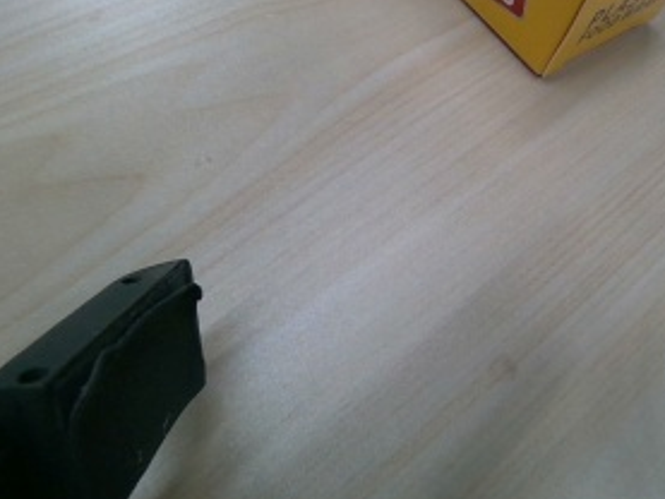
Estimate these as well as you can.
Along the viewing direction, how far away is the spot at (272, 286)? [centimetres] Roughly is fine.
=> Roughly 12 cm from the viewpoint.
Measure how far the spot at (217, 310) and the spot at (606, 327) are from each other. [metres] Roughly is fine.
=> Roughly 0.09 m in a straight line.
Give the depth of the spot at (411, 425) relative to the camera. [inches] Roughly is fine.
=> Approximately 4 in.
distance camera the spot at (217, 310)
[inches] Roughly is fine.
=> Maybe 5 in.
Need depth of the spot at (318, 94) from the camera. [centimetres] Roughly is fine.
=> Roughly 14 cm.
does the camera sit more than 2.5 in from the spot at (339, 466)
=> yep
